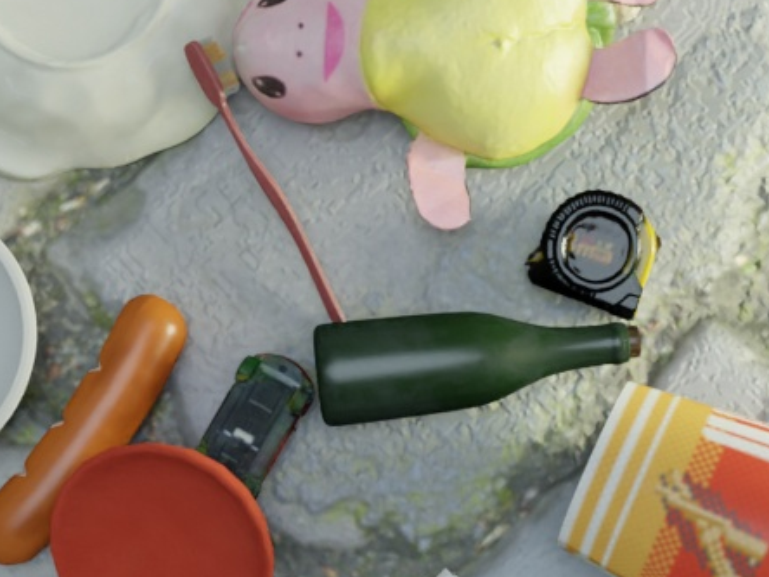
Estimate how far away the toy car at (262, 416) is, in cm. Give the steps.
Edges: (291, 359), (227, 469)
Real size ≈ 6.8 cm
Apparent size = √((291 − 227)² + (469 − 359)²) = 127 px
Focal length ≈ 1590 px
Depth = focal length × real size / apparent size = 1590 × 6.8 / 127 = 85.1 cm
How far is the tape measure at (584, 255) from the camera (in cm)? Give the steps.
Edges: (543, 228), (651, 269)
Real size ≈ 6.4 cm
Apparent size = √((651 − 543)² + (269 − 228)²) = 116 px
Depth = focal length × real size / apparent size = 1590 × 6.4 / 116 = 87.7 cm
